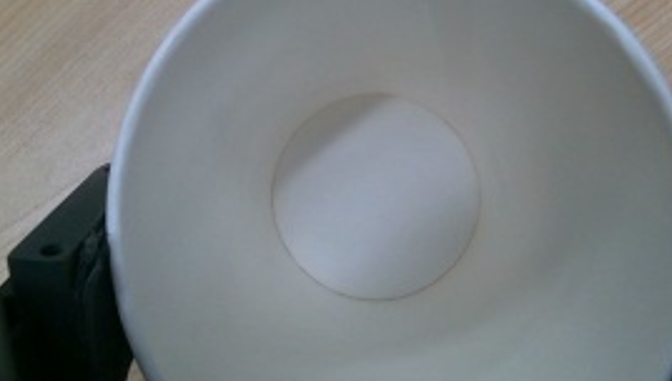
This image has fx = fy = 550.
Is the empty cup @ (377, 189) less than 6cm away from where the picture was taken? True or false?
false
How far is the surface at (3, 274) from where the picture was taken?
From the lens, the surface at (3, 274) is about 14.4cm away.
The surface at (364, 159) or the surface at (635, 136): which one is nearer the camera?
Of the surface at (364, 159) and the surface at (635, 136), the one in front from the camera's view is the surface at (635, 136).
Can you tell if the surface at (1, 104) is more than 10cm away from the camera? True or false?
true
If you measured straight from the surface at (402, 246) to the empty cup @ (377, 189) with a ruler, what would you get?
The actual distance between the surface at (402, 246) and the empty cup @ (377, 189) is close to 1.5cm.
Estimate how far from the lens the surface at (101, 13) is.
The depth at the surface at (101, 13) is 14.4cm.
